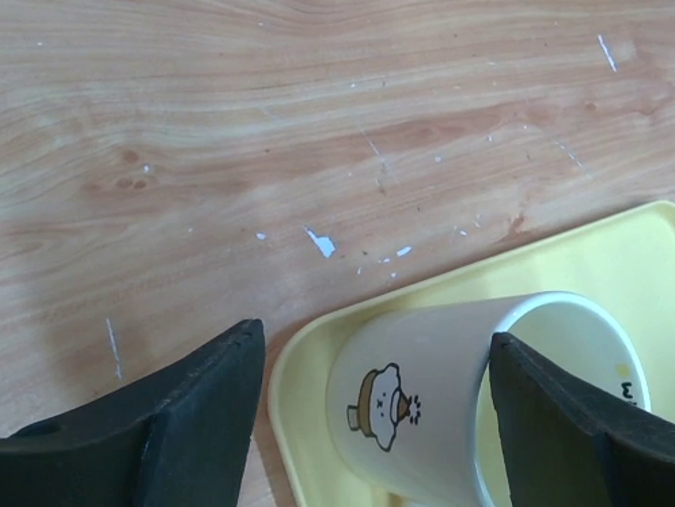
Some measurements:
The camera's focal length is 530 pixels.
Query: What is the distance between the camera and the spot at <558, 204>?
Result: 30.5 cm
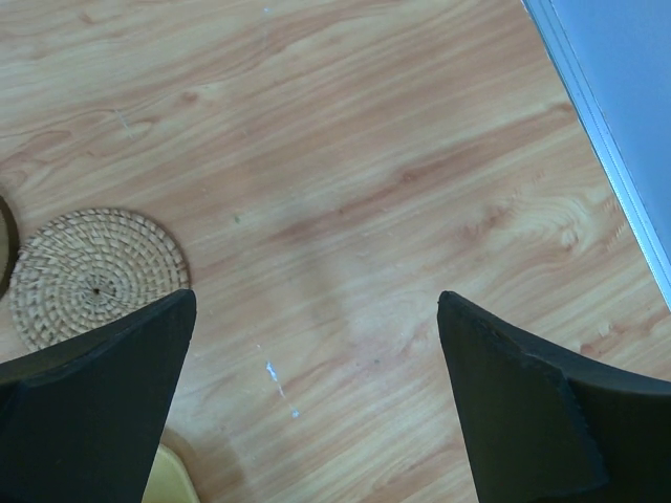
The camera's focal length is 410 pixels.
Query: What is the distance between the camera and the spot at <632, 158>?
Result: 36.1 cm
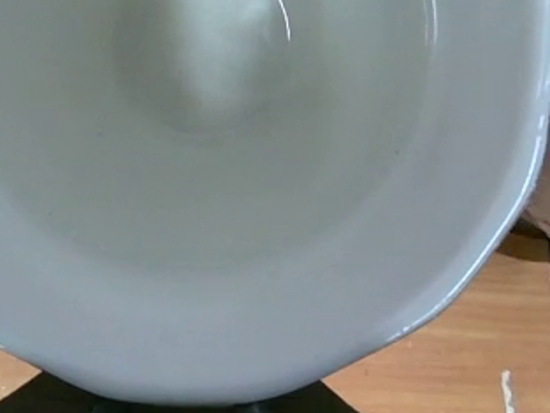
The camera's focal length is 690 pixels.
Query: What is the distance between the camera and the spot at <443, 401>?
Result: 27.8 cm
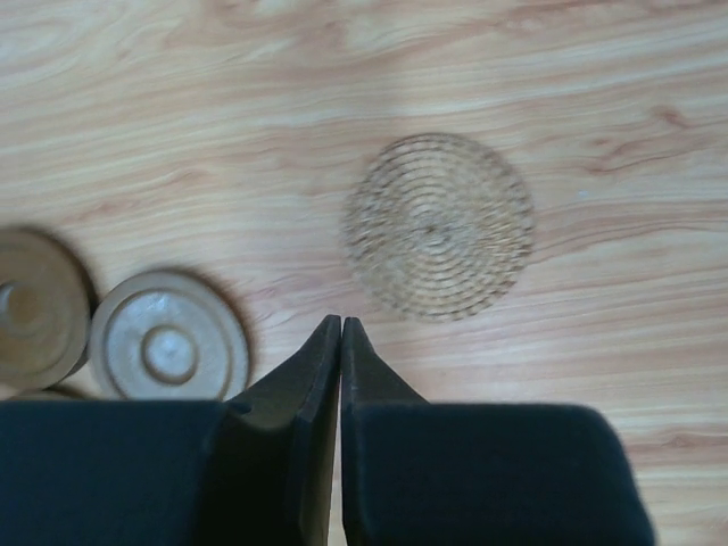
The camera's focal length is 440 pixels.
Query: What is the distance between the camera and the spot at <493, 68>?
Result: 24.1 cm
